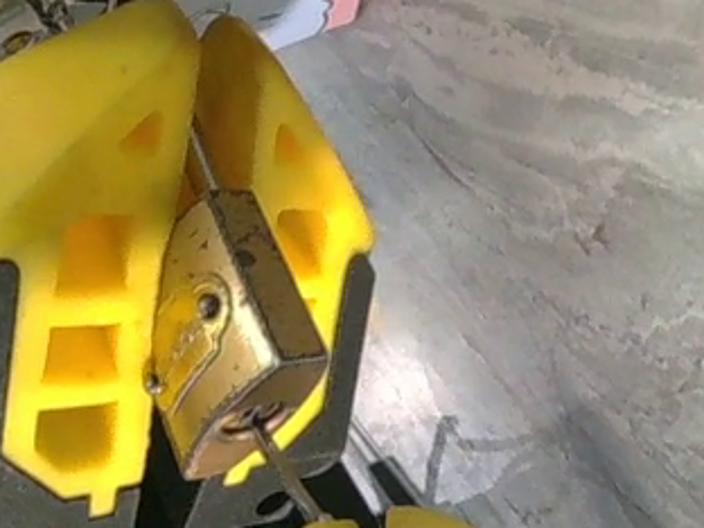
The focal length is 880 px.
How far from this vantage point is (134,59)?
0.099 m

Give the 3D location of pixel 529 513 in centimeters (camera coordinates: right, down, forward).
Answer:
(4.9, 6.9, 24.8)

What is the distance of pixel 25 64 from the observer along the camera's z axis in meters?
0.101

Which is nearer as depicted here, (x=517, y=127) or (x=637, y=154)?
(x=637, y=154)

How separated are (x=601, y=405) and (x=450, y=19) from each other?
76mm

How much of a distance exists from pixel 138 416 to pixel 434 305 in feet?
0.511

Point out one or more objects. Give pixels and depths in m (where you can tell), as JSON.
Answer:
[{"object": "brass padlock", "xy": [235, 339], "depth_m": 0.094}, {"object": "key", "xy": [294, 479]}]

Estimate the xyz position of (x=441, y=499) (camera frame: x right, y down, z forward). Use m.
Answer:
(0.036, 0.094, 0.356)

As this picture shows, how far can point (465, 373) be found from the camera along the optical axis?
25.2 centimetres

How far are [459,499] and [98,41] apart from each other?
0.886 feet

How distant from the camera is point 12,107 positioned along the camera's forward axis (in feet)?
0.321

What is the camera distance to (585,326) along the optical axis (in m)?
0.155

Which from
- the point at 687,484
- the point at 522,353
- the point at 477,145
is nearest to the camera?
the point at 687,484

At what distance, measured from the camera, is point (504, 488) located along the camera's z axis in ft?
0.873

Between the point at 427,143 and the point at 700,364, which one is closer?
the point at 700,364

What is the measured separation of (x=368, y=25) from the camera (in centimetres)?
20.6

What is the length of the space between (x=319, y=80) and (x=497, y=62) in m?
0.146

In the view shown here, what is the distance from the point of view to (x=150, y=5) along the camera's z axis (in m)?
0.103
